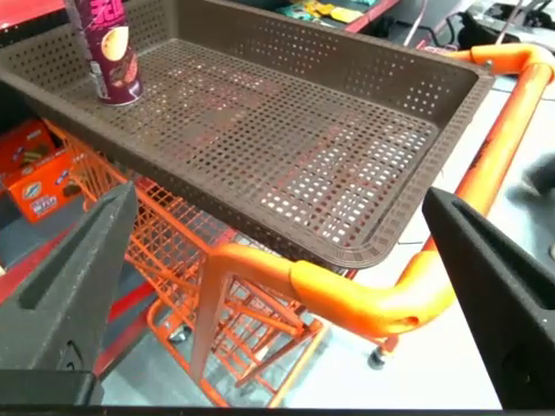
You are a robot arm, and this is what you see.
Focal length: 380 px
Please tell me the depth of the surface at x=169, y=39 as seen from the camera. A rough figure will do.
62 cm
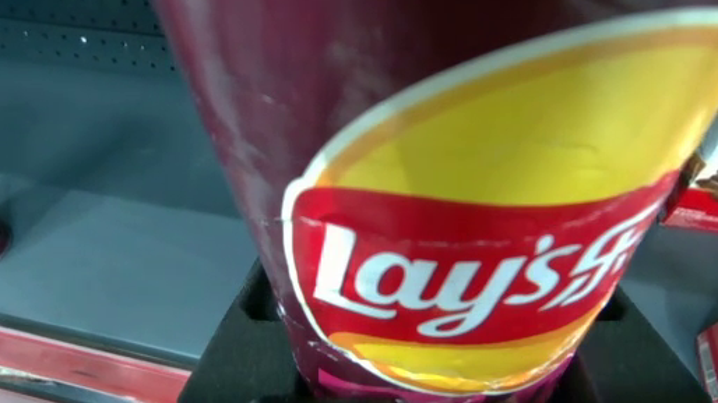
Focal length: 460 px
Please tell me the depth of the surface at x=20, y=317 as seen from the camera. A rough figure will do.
34 cm
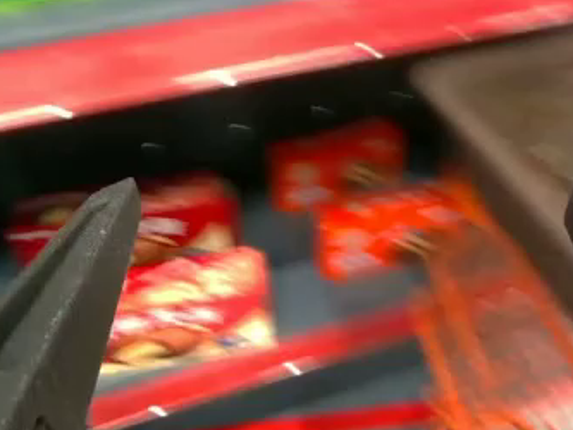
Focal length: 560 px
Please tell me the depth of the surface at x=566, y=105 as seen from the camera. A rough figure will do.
44 cm
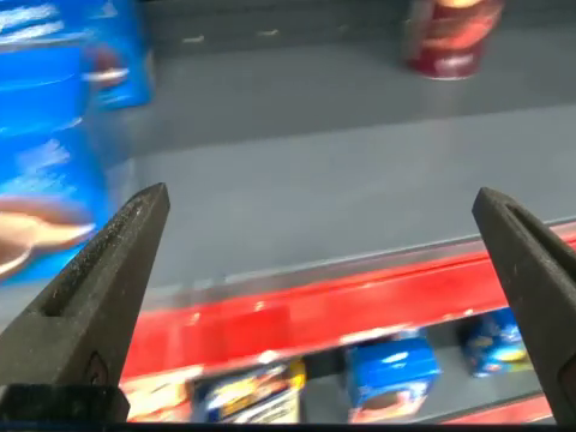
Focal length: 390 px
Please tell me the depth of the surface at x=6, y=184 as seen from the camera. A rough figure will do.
17 cm
